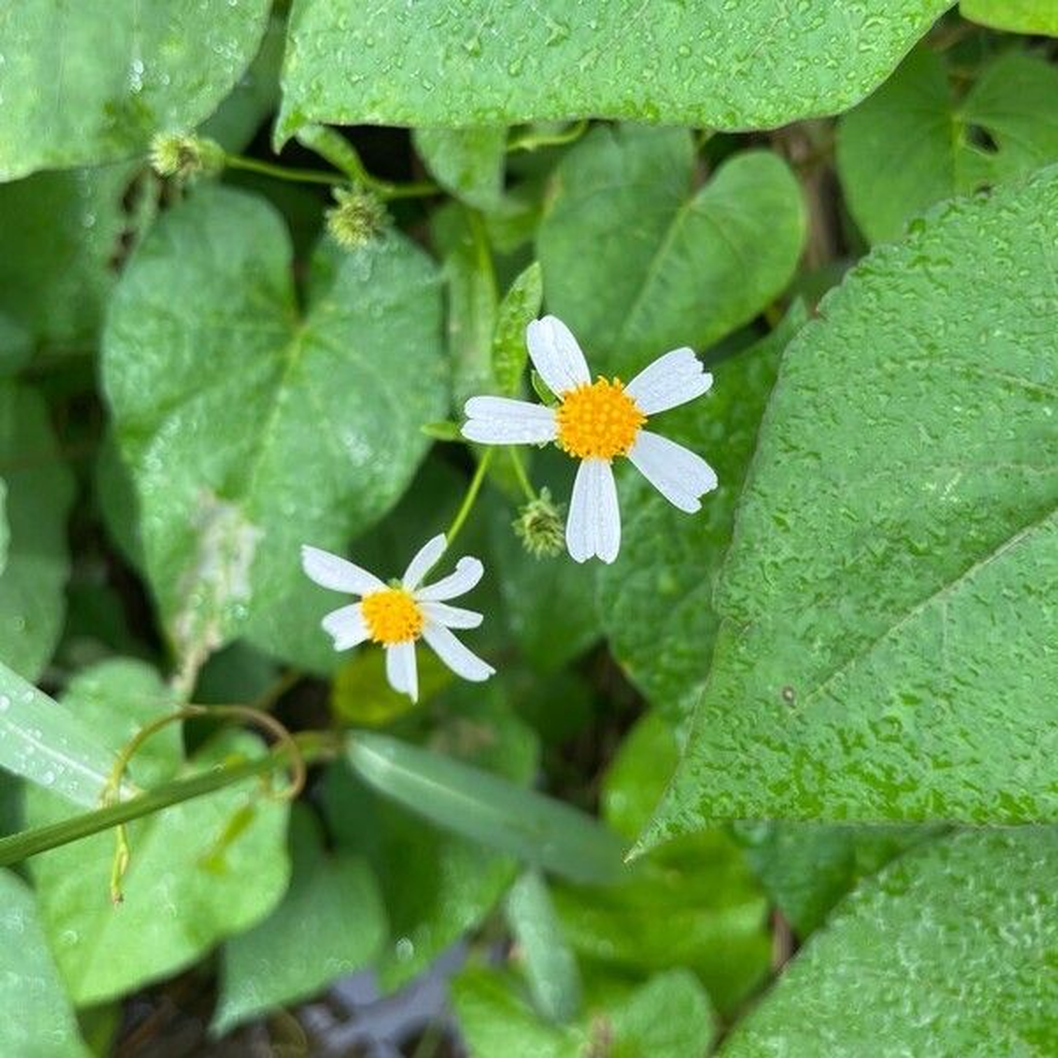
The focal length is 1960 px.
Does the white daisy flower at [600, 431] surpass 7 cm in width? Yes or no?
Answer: No.
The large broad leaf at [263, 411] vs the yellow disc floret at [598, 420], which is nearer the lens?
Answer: yellow disc floret
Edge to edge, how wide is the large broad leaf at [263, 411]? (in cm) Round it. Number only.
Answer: 5
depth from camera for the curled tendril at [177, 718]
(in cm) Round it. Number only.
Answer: 26
